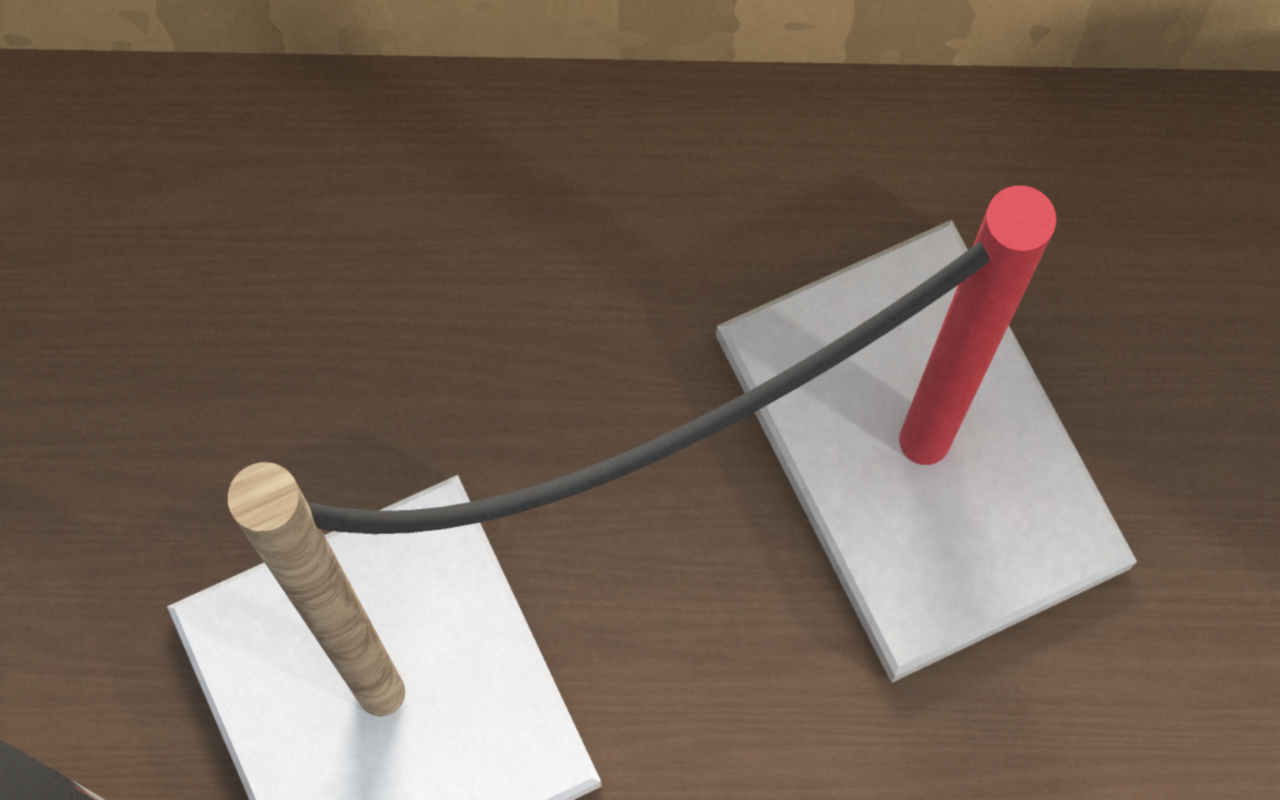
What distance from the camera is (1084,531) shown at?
2.451 ft

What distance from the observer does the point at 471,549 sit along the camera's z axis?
745 millimetres

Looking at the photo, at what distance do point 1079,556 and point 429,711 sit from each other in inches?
8.03

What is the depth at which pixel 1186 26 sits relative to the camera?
0.775 meters

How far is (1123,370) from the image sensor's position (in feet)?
2.550

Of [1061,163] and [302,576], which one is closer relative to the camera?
[302,576]

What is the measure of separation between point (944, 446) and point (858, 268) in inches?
2.77

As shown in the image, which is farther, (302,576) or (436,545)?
(436,545)

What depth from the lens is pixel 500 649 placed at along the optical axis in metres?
0.736

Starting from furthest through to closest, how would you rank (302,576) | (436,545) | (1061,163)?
(1061,163) → (436,545) → (302,576)

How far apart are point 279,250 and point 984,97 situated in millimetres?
237

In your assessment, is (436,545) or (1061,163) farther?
(1061,163)

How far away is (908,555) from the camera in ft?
2.444

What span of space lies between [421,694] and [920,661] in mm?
151

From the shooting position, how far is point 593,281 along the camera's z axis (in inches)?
30.92

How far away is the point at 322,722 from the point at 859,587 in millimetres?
168

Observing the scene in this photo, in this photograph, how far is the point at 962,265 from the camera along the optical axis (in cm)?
58.2

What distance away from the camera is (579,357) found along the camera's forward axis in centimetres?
77.8

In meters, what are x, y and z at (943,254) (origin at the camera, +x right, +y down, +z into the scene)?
(0.097, -0.046, 0.772)

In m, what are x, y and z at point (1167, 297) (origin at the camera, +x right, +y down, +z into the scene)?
(0.170, -0.033, 0.784)

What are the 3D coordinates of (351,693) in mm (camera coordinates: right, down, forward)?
(-87, 89, 732)

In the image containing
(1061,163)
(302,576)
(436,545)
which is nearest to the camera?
(302,576)

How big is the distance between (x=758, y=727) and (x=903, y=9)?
0.754ft
